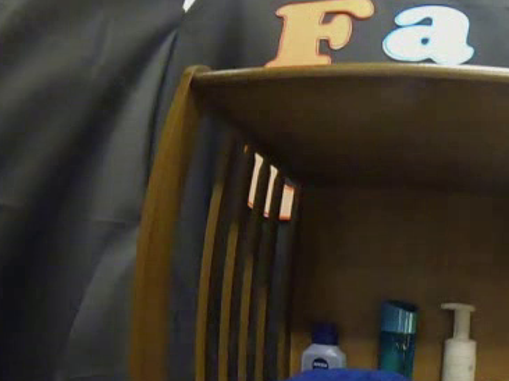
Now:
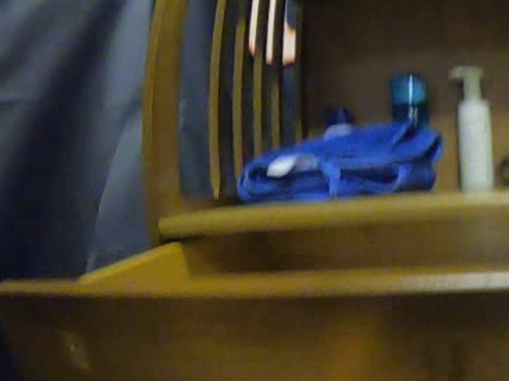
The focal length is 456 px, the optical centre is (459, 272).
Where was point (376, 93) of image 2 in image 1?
[364, 306]
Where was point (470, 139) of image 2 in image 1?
[453, 379]
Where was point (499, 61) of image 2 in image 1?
[493, 284]
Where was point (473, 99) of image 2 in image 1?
[462, 337]
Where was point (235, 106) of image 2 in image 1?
[224, 325]
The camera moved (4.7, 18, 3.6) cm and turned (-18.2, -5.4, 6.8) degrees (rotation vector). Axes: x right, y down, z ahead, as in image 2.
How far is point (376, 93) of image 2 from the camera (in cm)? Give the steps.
In image 1: (364, 306)
Lens distortion: too large to triangulate
Depth by eye ≈ 69.1 cm
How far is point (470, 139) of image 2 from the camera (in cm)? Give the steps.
In image 1: (453, 379)
Lens distortion: too large to triangulate
Depth by eye ≈ 65.7 cm
